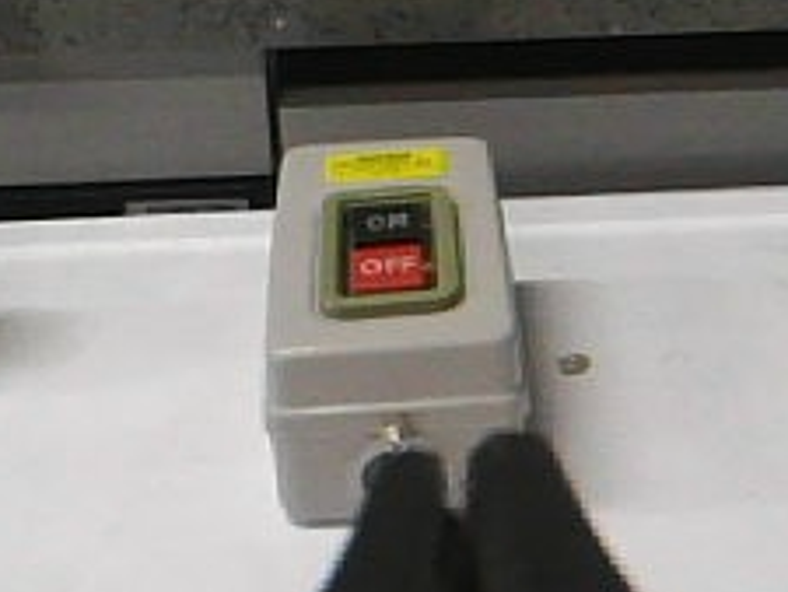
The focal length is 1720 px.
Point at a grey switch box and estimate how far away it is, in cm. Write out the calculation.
Pixel: (390, 373)
Endpoints: (264, 339), (519, 320)
Span in pixels = sqrt((519 - 264)^2 + (339 - 320)^2) = 256 px
Real span: about 5.7 cm
Distance = focal length * real span / span in pixels = 1720 * 5.7 / 256 = 38.3 cm
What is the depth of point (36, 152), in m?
0.538
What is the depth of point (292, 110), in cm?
53.5
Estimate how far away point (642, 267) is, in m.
0.499
